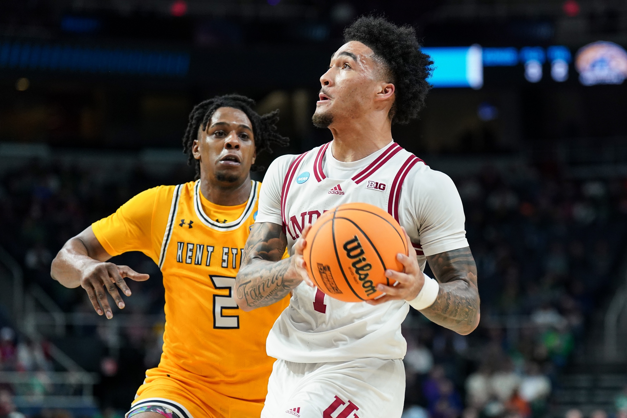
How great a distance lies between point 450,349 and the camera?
14188mm

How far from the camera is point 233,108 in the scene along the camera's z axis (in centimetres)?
507

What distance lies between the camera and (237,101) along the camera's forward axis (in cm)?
523

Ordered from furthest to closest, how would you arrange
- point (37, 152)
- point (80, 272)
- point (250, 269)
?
point (37, 152) → point (80, 272) → point (250, 269)

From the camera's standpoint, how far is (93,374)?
41.5 ft

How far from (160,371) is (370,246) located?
2136 mm

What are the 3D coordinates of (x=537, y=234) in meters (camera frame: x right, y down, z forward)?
(5.58, 0.63, 18.02)

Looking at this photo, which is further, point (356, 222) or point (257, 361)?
point (257, 361)

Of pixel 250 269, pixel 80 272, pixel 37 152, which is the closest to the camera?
pixel 250 269

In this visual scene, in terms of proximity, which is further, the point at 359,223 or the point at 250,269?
the point at 250,269

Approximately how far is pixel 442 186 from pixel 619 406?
37.6 ft

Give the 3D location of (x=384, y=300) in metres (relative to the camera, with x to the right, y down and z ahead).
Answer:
(0.28, 0.37, 2.90)

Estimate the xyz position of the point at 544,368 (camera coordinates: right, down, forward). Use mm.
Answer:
(4477, 3093, 14008)

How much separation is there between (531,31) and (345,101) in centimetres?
1793

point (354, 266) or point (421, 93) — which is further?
point (421, 93)

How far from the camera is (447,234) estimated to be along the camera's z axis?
10.9 feet

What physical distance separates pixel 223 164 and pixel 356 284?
2.13m

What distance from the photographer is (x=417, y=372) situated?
44.8 feet

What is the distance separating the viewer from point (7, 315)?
14156mm

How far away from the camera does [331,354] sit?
3.33 meters

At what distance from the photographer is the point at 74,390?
12.2 m

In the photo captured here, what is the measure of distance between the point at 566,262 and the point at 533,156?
669 centimetres

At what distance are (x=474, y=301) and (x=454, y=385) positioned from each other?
35.8 ft
